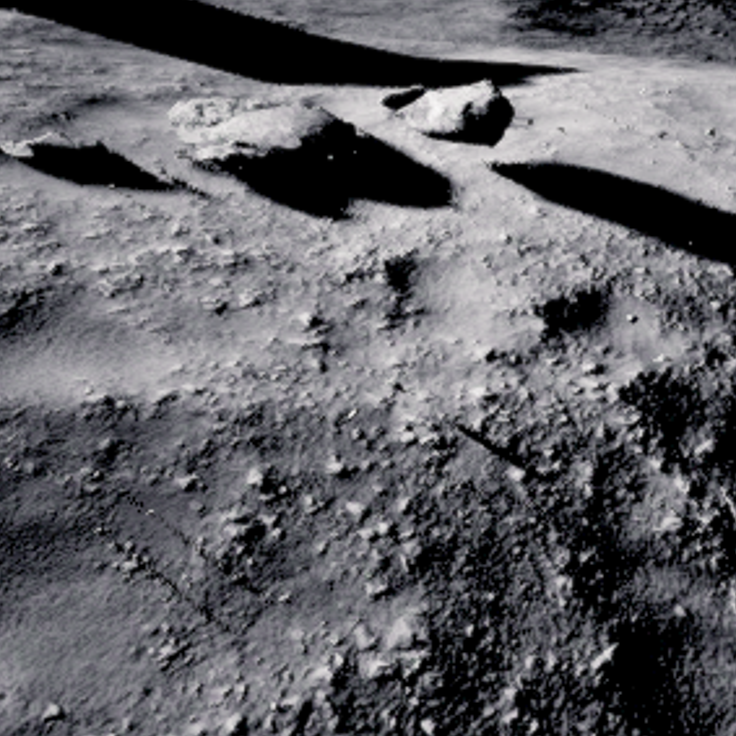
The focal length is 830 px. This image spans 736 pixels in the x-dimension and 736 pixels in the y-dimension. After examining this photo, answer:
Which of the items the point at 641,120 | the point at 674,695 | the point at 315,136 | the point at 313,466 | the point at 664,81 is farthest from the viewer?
the point at 664,81

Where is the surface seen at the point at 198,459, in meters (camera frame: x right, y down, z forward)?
(-0.70, 0.37, 3.39)

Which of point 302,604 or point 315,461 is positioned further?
point 315,461

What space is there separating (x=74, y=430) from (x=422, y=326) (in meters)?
1.98

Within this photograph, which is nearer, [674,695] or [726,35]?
[674,695]

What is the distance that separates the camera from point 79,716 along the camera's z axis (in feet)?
8.17

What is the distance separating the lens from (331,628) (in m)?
2.91

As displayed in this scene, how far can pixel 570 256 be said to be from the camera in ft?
17.9

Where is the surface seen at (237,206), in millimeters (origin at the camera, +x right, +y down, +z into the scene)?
(-925, -1134, 5772)

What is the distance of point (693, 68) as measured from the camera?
12.3 metres

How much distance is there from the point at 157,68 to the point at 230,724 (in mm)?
7933

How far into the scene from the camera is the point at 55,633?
2681 mm

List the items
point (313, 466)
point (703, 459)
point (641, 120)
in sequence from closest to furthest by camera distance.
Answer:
point (313, 466) → point (703, 459) → point (641, 120)

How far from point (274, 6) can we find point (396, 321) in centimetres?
1077

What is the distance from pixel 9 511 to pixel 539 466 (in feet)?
7.17

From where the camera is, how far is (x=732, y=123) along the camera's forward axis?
851 centimetres

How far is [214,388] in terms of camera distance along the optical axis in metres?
3.74

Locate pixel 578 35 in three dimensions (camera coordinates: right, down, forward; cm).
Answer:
(359, -574, 1454)

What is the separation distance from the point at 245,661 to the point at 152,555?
54 centimetres

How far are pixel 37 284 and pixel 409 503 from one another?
7.56 ft

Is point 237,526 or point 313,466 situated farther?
point 313,466

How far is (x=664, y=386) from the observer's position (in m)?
4.24

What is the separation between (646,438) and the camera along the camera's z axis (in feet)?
12.9
